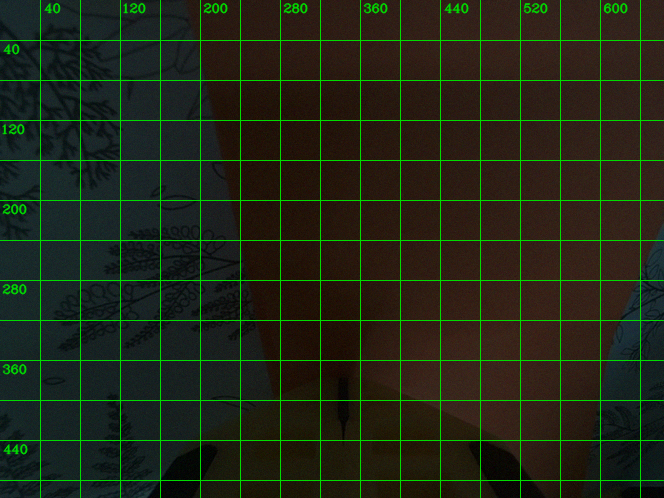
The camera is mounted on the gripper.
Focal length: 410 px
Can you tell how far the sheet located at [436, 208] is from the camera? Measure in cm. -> 8.6 cm
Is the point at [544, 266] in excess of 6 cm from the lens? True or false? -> true
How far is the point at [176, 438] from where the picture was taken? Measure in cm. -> 8.4 cm
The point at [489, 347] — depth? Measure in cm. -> 10.4 cm
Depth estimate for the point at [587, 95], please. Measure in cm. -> 8.6 cm
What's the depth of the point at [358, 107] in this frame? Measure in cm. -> 7.4 cm
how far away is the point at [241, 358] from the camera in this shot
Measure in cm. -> 8.4 cm
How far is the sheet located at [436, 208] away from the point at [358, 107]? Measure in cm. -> 2.7 cm
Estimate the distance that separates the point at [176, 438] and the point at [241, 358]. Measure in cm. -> 2.2 cm
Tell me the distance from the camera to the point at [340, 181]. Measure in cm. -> 7.7 cm
